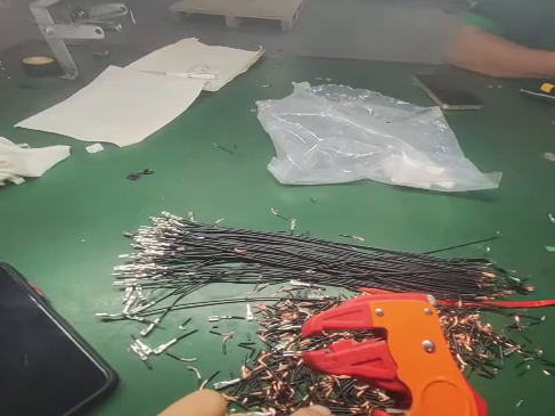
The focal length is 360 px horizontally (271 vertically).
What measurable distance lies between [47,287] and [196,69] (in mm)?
546

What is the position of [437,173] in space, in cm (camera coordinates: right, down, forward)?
(17.6, -5.0, 37.9)

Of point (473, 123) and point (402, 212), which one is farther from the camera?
point (473, 123)

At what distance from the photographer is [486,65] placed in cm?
65.9

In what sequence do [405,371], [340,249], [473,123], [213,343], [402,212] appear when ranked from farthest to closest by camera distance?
1. [473,123]
2. [402,212]
3. [340,249]
4. [213,343]
5. [405,371]

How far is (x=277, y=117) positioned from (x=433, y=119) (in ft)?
0.791

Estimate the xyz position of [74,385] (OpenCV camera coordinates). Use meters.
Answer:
(-0.124, 0.147, 0.235)

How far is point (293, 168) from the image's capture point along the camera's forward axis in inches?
15.77

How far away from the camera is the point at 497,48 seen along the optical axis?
636 mm

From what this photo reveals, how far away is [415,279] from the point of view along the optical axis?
292 millimetres

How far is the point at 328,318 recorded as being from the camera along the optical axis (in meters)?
0.160

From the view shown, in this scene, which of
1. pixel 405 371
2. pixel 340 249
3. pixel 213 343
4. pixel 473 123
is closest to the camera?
pixel 405 371

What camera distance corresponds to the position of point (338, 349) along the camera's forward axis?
15.3cm

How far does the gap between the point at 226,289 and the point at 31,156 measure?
31.2 centimetres

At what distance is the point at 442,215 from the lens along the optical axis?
1.204 ft

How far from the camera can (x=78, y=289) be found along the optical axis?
11.96 inches

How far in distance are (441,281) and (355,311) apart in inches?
6.43

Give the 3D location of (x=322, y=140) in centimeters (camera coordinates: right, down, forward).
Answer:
(5.6, -10.6, 42.7)

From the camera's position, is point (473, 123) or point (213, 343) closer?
point (213, 343)

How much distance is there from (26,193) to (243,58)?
1.686 ft

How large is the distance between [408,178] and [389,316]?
0.871 ft

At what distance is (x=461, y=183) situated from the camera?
374 millimetres
